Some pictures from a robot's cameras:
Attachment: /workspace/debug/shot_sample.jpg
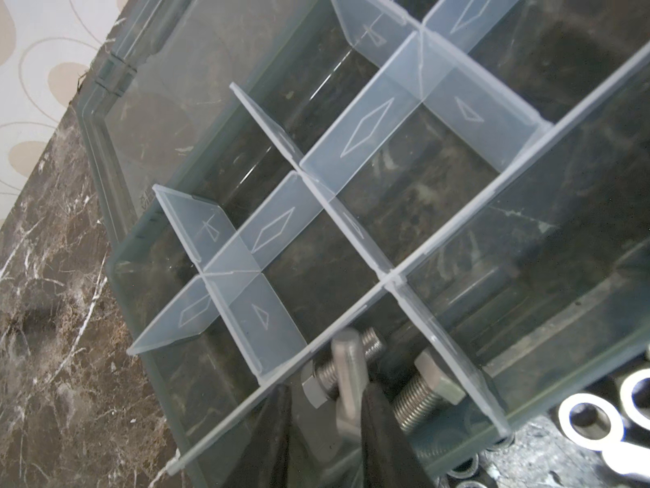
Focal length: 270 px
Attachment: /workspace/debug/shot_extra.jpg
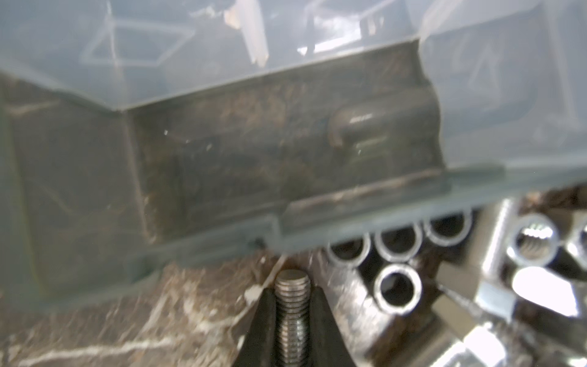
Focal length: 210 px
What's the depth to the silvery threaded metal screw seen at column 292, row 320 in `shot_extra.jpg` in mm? 73
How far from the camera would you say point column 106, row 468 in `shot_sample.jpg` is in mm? 250
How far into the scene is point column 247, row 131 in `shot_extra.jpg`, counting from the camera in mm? 99
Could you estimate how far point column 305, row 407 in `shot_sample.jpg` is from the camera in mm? 172
